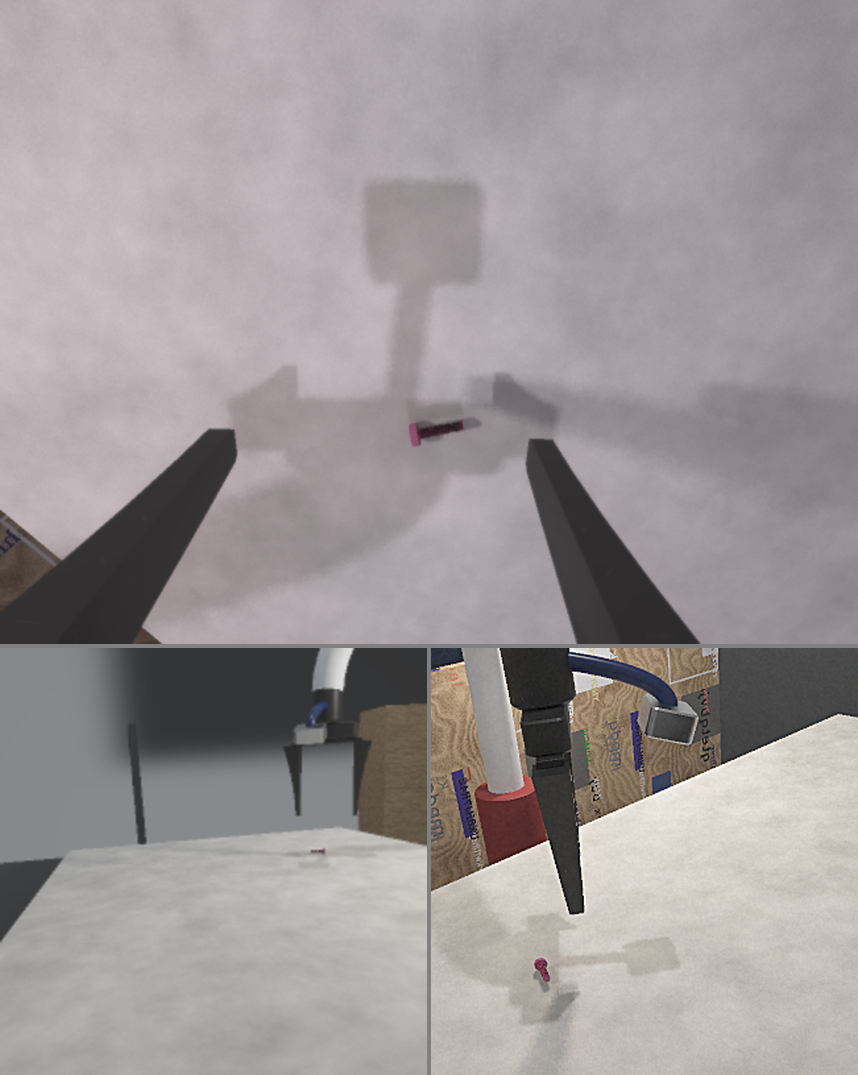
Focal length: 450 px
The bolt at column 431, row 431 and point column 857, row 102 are 230 mm apart.
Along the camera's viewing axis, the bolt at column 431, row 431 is 220 mm out.
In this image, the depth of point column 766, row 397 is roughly 226 mm.
